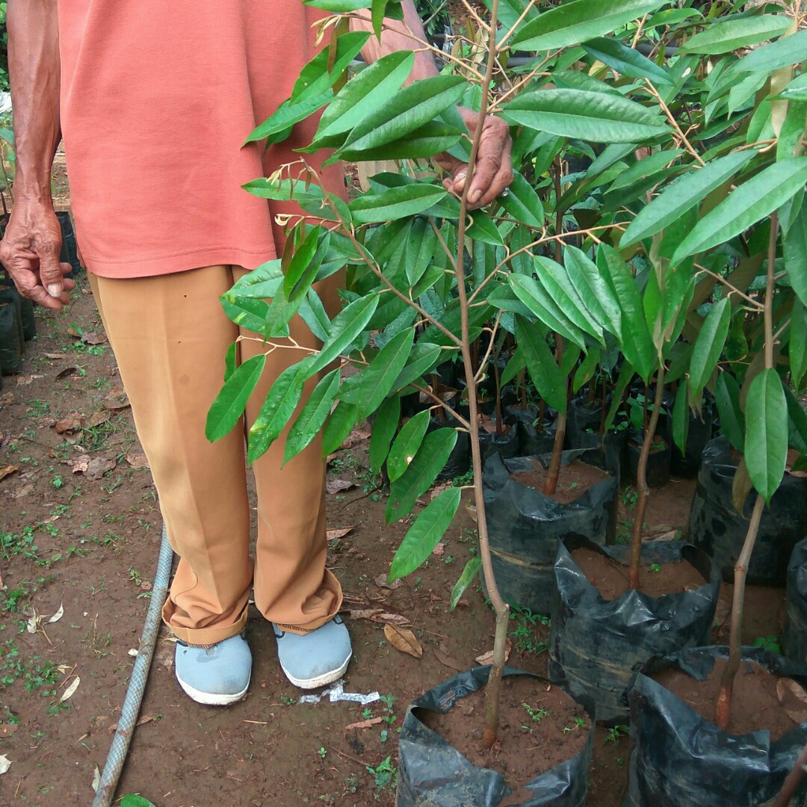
The distance from the camera to the black plastic polybag at (623, 624) is 1.8 metres.
The range from the camera to the green leaf at (585, 114) is 1.3 metres.
Checking the blue sneaker at (314, 654) against the point at (191, 19), the farther from the camera turns out to be the blue sneaker at (314, 654).
